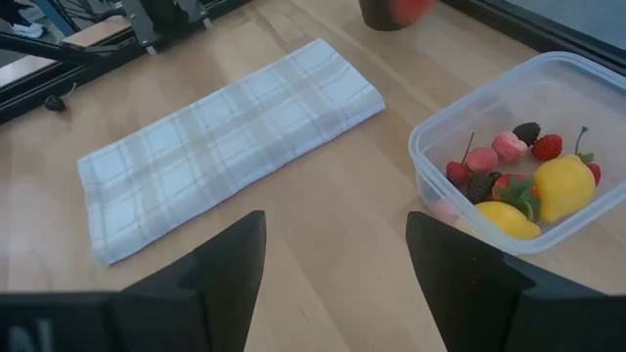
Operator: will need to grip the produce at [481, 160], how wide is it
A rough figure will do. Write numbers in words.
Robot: three centimetres
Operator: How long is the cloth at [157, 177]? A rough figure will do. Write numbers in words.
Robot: thirty-six centimetres
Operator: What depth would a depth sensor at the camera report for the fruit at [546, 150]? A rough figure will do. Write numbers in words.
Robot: thirty centimetres
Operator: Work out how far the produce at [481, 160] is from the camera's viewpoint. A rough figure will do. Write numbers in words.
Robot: thirty centimetres
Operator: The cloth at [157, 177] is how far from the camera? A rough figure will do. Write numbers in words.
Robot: thirty-seven centimetres
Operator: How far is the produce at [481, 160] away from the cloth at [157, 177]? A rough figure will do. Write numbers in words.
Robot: thirty-five centimetres
